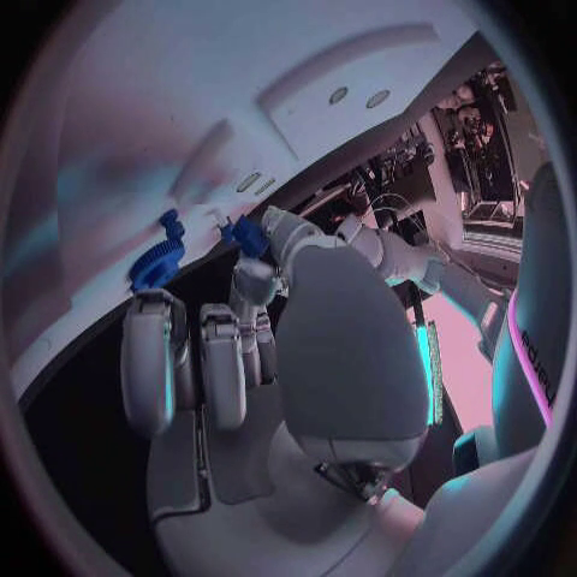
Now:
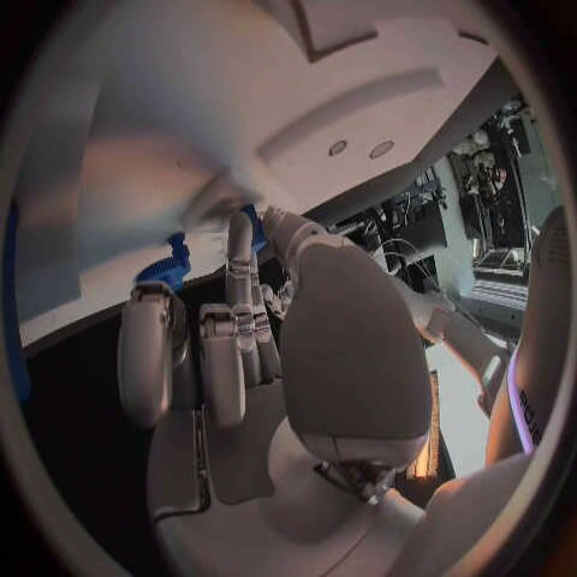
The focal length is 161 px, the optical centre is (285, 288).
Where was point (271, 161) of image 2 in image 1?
[271, 111]
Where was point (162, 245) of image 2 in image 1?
[155, 228]
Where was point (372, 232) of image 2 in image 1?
[359, 193]
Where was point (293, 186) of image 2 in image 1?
[291, 142]
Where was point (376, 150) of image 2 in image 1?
[373, 100]
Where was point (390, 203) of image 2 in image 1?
[376, 160]
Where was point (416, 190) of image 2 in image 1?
[401, 146]
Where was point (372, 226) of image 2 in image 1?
[359, 186]
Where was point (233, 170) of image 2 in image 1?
[230, 125]
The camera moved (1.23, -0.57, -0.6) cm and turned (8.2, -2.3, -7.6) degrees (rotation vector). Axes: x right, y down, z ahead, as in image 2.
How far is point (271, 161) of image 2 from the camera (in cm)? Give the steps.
Same point in image 1: (271, 111)
Lens distortion: too large to triangulate
Depth ≈ 7.6 cm
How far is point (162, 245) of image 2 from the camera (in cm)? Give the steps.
Same point in image 1: (155, 228)
Lens distortion: too large to triangulate
Depth ≈ 10.8 cm
